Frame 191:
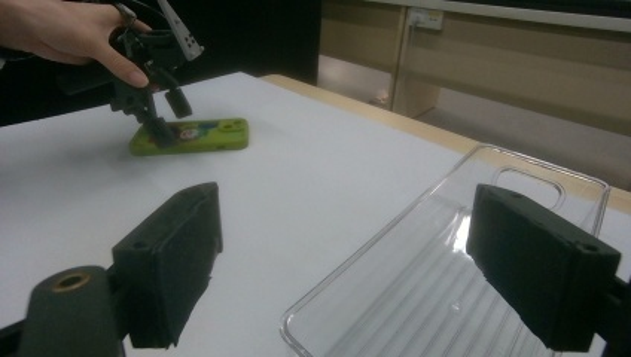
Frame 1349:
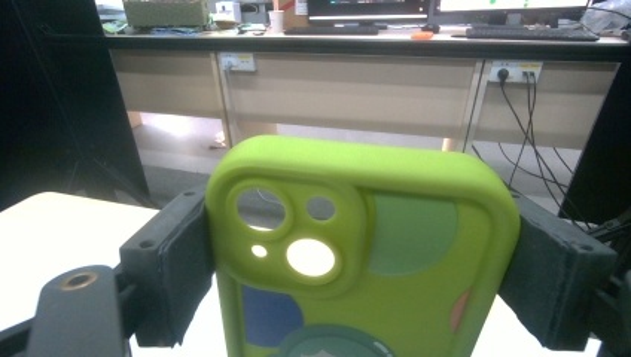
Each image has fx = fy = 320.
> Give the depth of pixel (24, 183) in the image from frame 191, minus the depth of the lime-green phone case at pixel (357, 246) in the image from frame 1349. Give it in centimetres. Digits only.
27
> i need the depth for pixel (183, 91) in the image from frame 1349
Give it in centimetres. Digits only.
168
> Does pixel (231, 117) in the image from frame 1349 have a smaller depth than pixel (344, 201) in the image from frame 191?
nope
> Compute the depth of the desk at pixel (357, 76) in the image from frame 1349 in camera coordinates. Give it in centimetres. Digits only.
144
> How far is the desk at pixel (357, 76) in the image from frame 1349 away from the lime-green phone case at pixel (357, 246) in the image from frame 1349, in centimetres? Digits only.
145
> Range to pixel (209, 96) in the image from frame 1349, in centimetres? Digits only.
166
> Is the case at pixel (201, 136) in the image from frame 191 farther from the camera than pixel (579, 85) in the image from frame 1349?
nope
